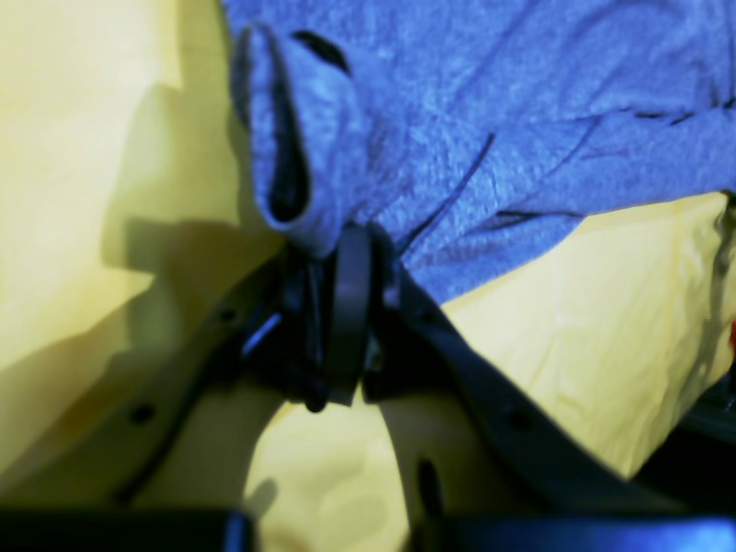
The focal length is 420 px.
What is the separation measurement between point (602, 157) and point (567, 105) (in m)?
0.043

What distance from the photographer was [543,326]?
0.265 metres

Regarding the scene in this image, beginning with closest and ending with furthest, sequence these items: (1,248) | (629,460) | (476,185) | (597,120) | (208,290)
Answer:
(1,248) → (208,290) → (476,185) → (597,120) → (629,460)

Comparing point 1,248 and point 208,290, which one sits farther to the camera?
point 208,290

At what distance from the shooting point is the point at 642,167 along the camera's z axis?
290 mm

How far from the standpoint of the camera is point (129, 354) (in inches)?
4.42

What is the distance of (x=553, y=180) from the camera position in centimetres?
21.7

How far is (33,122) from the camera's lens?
0.298ft

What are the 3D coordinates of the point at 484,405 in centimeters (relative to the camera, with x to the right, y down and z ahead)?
(1.8, 2.0, 6.7)

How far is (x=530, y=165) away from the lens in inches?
7.96

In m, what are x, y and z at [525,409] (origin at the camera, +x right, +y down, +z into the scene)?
(0.025, 0.021, 0.067)

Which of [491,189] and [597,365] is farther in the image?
[597,365]

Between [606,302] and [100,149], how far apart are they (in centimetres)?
33.6

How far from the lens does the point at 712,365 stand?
1.902 feet

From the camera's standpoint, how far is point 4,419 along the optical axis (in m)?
0.096

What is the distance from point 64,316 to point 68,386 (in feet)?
0.063

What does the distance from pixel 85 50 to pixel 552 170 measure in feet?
0.655

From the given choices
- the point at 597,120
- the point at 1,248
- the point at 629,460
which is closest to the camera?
the point at 1,248

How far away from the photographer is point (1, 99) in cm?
8.7

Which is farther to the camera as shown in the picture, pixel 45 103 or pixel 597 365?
pixel 597 365

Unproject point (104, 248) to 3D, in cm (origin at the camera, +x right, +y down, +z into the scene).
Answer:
(-6.9, -0.7, 10.5)

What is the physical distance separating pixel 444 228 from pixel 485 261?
0.040 metres

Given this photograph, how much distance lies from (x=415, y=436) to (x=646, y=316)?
1.247 feet
